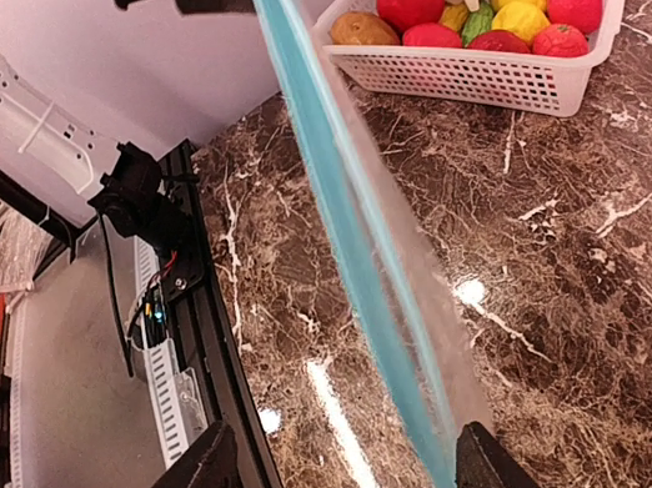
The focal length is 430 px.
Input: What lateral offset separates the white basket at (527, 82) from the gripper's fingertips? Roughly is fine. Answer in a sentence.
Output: Seen from the wrist camera, the white basket is offset from the fingertips by 167 millimetres right.
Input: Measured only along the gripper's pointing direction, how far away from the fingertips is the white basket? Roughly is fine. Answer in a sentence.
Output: In the pointing direction, the distance still to close between the jaws and the white basket is 318 millimetres.
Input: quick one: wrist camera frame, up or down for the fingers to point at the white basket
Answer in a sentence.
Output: In this camera frame, the fingers aim at the white basket once they move up.
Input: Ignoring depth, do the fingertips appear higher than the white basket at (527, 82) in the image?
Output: No.
